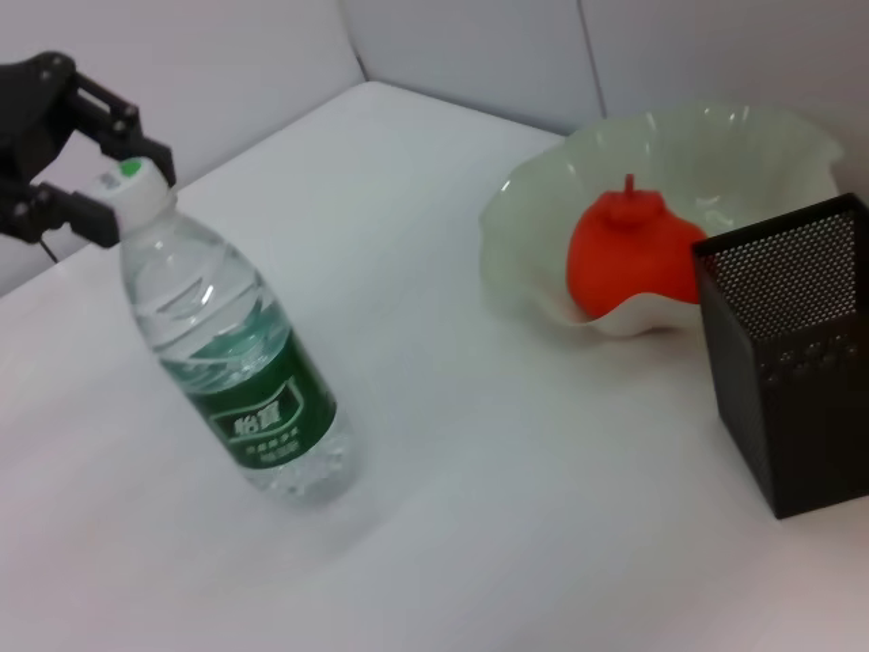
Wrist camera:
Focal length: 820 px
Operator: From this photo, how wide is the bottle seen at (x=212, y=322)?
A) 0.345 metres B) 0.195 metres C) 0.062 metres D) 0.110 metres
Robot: C
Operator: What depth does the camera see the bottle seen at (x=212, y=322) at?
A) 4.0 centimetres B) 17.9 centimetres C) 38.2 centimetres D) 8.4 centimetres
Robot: C
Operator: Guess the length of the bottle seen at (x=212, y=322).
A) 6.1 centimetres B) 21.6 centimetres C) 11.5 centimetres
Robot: B
